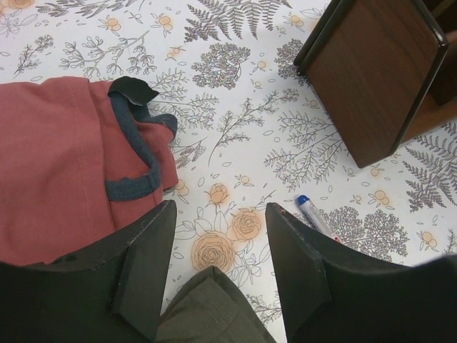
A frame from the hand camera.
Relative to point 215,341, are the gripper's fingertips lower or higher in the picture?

higher

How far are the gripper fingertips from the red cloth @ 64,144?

16.0 cm

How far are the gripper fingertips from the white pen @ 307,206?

13.8 cm

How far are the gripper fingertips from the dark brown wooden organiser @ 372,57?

17.8 cm

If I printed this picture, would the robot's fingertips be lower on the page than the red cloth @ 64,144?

yes

